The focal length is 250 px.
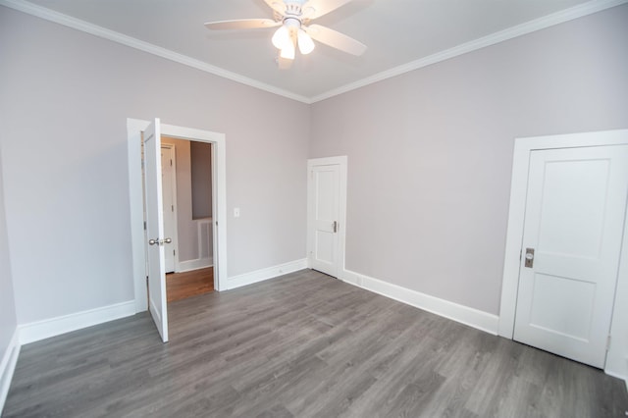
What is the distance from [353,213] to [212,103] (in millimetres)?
2541

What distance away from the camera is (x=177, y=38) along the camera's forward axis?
2707 millimetres

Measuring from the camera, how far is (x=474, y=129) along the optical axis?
2.74 meters

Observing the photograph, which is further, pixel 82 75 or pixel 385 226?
pixel 385 226

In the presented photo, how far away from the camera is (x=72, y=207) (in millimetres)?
2520

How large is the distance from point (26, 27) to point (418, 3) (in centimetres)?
344

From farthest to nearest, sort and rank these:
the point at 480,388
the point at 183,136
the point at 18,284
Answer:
the point at 183,136, the point at 18,284, the point at 480,388

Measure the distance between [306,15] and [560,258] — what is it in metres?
2.94

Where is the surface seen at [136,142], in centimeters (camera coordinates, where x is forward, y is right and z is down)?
(281, -197, -73)

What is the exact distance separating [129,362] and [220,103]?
306cm

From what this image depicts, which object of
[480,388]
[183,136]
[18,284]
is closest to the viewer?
[480,388]

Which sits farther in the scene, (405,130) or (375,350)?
(405,130)

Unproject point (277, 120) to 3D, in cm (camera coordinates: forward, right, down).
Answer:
(411, -60, -144)

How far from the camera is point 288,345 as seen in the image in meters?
2.42

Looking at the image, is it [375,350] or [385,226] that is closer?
[375,350]

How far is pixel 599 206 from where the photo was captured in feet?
6.97

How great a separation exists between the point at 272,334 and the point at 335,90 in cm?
358

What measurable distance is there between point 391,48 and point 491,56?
1.01 meters

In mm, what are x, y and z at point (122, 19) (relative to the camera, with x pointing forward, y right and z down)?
(2396, -1816, -1798)

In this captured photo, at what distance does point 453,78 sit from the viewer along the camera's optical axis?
2.87 metres

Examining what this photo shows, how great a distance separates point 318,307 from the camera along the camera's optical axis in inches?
125

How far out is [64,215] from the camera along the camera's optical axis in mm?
2482

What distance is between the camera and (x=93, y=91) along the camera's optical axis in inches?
101
